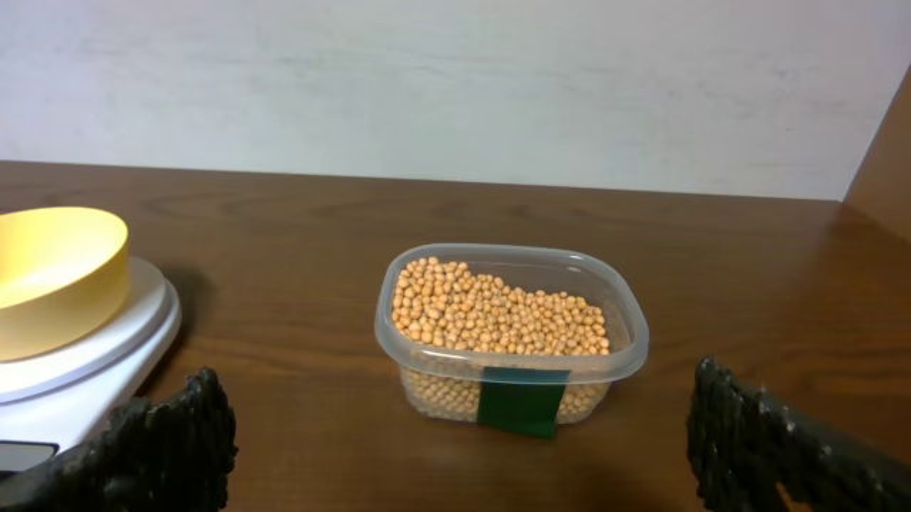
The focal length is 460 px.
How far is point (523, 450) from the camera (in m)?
0.277
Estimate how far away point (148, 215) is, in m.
0.498
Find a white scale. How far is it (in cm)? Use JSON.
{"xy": [64, 384], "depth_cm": 26.5}
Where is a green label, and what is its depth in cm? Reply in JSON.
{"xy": [517, 407], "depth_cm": 27.1}
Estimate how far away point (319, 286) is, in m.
0.404
